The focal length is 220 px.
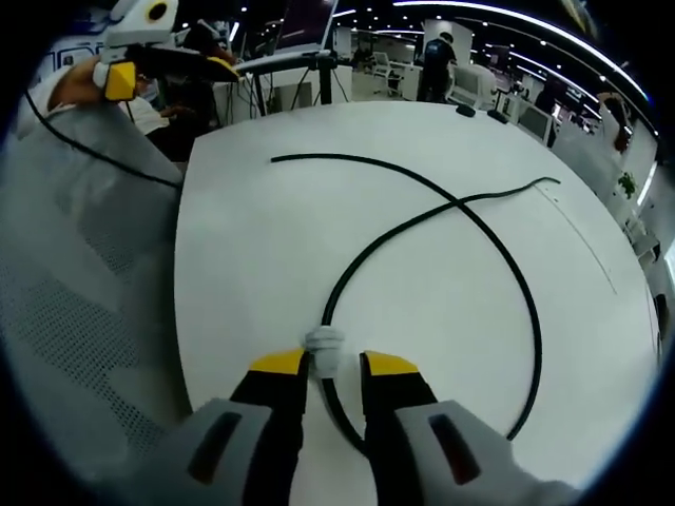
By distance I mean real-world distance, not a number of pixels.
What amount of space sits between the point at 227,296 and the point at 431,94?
141.96 inches

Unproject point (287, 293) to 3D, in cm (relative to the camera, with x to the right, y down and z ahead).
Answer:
(-3.7, 2.9, 16.1)

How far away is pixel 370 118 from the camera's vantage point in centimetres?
40.0

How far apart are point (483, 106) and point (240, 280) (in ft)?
9.348

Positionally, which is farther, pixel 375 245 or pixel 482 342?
pixel 375 245

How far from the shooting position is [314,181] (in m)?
0.248

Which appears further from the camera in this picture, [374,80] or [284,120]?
[374,80]

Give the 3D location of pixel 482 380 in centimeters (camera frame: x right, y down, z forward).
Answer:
(10.4, 9.0, 11.5)

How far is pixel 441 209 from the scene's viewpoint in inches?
8.53

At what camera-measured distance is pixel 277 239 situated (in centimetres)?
19.4

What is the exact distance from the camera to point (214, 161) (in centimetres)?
29.7

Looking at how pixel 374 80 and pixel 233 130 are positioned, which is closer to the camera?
pixel 233 130

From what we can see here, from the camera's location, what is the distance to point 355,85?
3718mm

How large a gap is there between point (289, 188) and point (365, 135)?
190 mm

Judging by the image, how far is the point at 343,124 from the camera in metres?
0.371

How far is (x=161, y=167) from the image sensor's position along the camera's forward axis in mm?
238

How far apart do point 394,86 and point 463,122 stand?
13.029 feet

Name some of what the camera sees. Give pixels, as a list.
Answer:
- white cable gland [324, 346]
